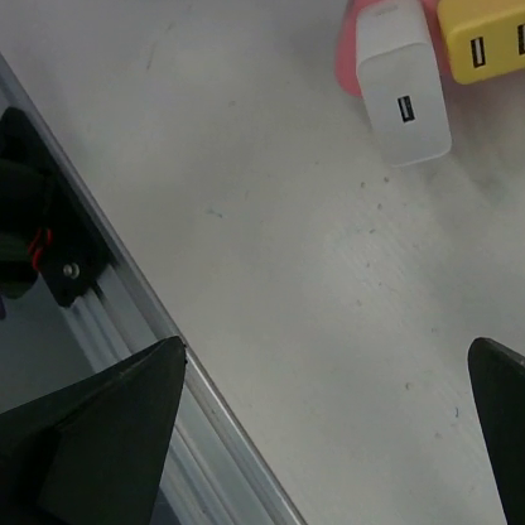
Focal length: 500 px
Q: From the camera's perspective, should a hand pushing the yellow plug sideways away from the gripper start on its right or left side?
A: left
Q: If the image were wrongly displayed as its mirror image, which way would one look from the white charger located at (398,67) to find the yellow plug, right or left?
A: left
